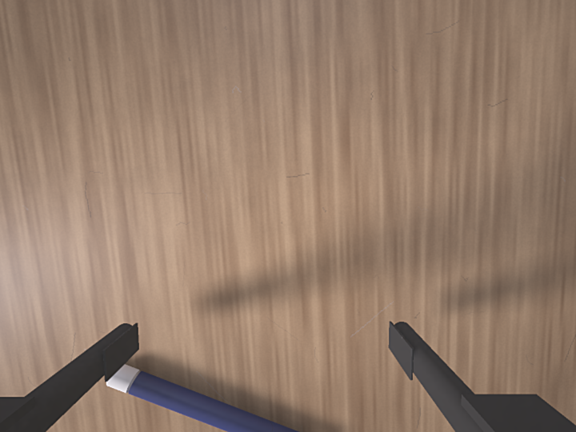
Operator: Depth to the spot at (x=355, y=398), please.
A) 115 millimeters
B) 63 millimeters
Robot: A)
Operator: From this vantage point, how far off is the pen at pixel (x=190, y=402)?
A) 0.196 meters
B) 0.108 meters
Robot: B)
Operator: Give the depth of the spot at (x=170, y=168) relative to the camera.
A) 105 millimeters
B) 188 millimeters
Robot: A)
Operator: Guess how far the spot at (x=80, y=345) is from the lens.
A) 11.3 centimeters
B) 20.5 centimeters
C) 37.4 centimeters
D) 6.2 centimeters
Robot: A)
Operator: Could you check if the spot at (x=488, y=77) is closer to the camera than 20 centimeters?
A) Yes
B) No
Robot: A)
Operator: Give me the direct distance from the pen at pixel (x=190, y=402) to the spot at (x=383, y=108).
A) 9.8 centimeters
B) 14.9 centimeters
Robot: B)
